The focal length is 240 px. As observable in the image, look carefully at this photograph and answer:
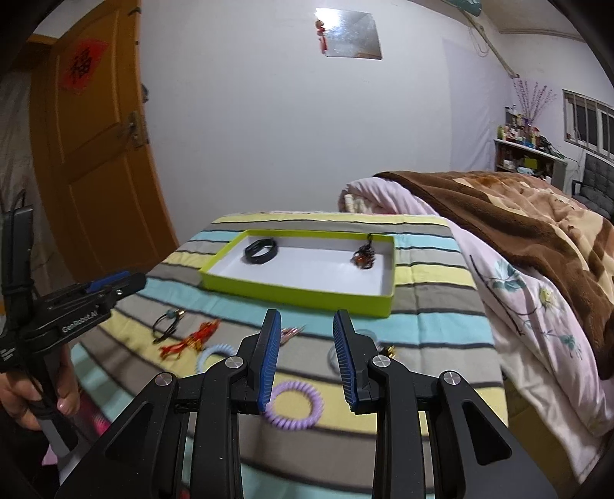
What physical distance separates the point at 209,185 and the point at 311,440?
1.40m

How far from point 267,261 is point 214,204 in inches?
44.47

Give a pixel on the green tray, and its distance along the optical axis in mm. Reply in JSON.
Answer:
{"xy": [299, 294], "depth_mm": 280}

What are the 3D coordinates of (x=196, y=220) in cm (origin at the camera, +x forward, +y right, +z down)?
(137.9, -68.9, -23.7)

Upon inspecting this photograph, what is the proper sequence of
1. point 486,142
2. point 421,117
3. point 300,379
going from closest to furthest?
1. point 300,379
2. point 421,117
3. point 486,142

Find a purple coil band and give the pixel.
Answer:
(294,403)

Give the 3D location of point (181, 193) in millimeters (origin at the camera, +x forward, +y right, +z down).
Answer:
(1273, -761, -397)

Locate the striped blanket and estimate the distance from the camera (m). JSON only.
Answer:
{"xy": [430, 307], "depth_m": 0.256}

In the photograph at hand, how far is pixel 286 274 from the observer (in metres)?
0.36

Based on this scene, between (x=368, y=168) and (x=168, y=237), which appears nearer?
(x=168, y=237)

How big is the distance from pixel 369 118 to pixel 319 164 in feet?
1.50

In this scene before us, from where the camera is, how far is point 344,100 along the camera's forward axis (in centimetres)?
118.1

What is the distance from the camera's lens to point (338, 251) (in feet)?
1.29

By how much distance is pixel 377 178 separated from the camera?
777 mm

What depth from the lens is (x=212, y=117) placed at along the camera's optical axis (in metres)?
1.09

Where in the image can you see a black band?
(261, 250)

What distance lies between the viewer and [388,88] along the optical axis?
3.835 ft

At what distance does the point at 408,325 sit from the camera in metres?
0.24

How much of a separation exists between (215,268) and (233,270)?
0.03 meters

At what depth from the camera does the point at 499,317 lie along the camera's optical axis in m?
0.32

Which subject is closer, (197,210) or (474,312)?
(474,312)
